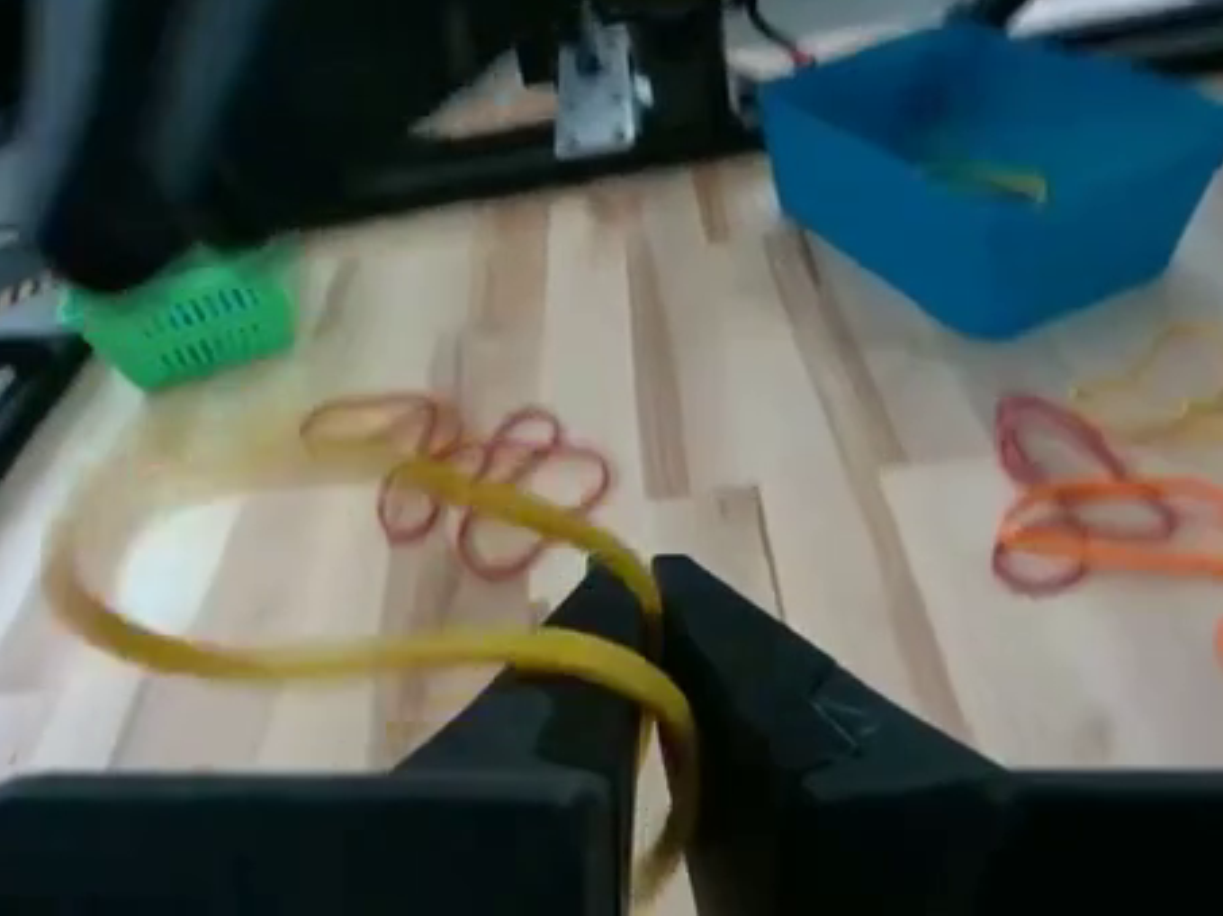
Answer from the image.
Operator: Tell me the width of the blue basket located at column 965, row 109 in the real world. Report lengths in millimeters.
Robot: Something like 194 millimeters.
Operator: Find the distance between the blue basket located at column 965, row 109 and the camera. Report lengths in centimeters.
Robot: About 47.4 centimeters.
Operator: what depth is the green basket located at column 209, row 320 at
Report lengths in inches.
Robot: I'd say 17.5 inches.
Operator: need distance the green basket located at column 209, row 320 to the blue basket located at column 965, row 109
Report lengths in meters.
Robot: About 0.418 meters, straight-line.
